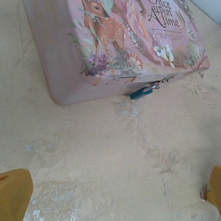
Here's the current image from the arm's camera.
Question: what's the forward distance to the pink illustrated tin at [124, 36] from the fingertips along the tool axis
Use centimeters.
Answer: Around 11.9 cm forward.

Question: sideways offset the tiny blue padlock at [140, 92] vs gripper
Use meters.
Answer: About 0.030 m right, I think.

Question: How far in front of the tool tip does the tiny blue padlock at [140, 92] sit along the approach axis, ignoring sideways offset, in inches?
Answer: 6.5 in in the pointing direction.

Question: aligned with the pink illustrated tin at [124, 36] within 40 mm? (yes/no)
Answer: No.

